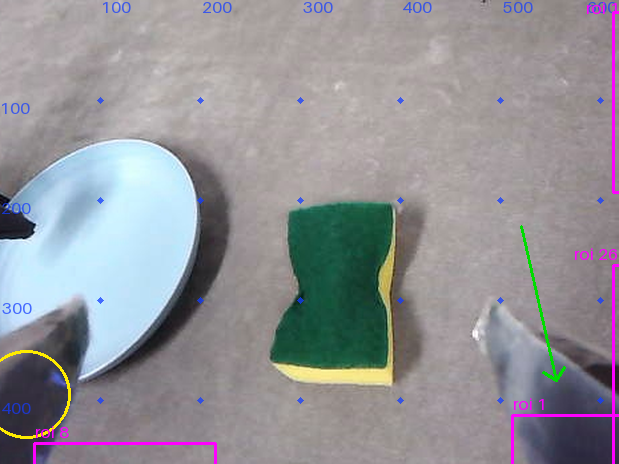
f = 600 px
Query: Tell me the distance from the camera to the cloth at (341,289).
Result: Roughly 341 mm from the viewpoint.
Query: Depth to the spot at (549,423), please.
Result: That's 111 mm.
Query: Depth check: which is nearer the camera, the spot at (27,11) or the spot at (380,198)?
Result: The spot at (380,198) is nearer.
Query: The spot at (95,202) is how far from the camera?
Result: The camera is 483 mm from the spot at (95,202).
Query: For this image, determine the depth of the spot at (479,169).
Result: 379 mm.
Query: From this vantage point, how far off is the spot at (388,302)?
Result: 346 mm.
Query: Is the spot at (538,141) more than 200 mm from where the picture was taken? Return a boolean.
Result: True
